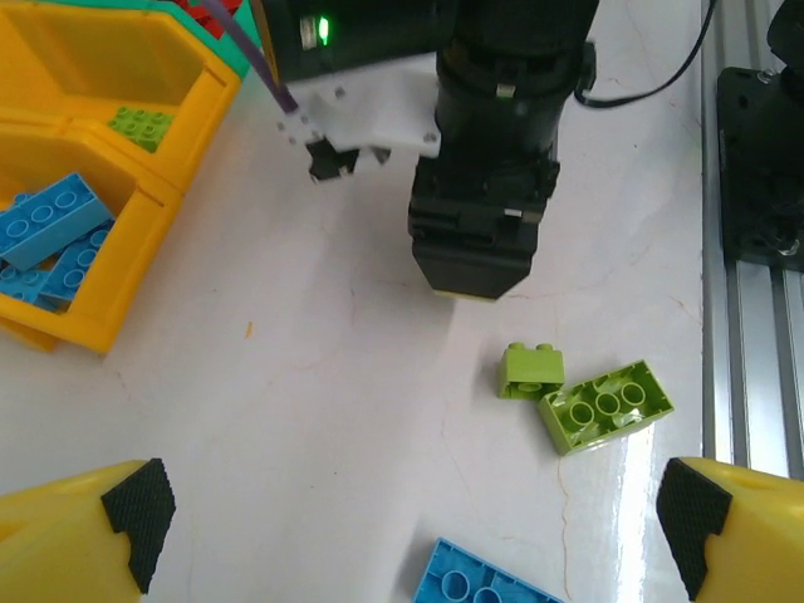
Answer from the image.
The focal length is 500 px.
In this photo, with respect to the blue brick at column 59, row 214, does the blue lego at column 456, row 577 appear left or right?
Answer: right
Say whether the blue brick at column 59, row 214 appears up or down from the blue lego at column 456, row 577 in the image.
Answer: up
